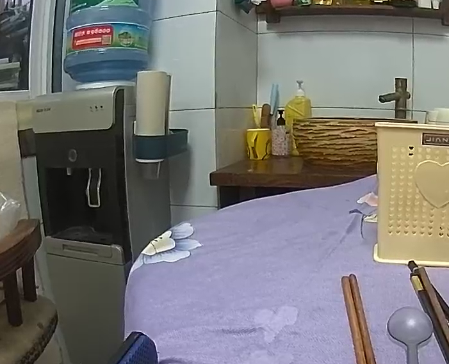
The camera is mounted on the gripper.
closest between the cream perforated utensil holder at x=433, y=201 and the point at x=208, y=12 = The cream perforated utensil holder at x=433, y=201.
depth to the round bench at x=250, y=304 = 33.9 cm.
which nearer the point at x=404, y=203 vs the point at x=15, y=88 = The point at x=404, y=203.
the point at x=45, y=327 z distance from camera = 55.0 cm.
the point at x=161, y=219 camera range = 120.7 cm.
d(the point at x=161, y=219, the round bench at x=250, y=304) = 89.5 cm.
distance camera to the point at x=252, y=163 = 124.8 cm.
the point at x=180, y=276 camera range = 40.9 cm.
